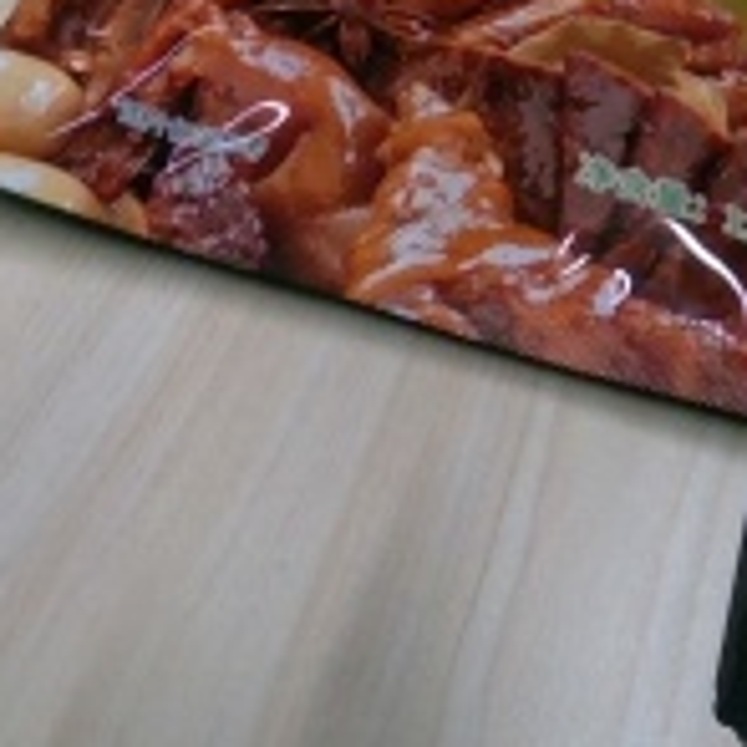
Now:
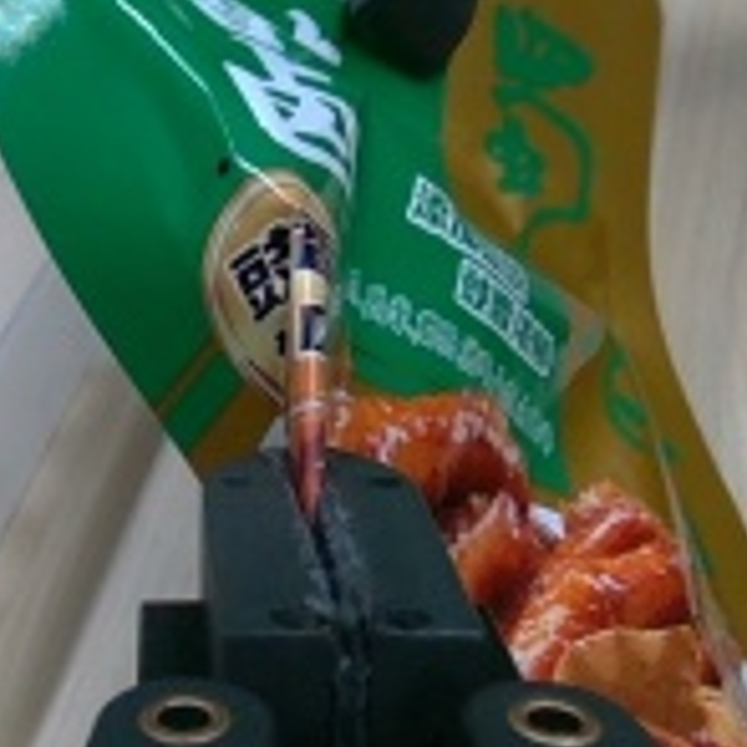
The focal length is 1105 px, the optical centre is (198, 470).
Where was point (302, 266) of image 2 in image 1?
out of view
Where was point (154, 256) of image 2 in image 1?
out of view
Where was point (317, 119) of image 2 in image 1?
out of view
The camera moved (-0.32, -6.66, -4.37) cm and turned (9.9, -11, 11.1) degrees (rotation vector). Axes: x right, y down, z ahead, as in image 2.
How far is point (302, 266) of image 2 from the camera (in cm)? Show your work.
Same point in image 1: out of view, so can't triangulate
Estimated depth ≈ 11.9 cm
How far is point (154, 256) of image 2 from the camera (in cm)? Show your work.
Same point in image 1: out of view, so can't triangulate
Estimated depth ≈ 13.2 cm
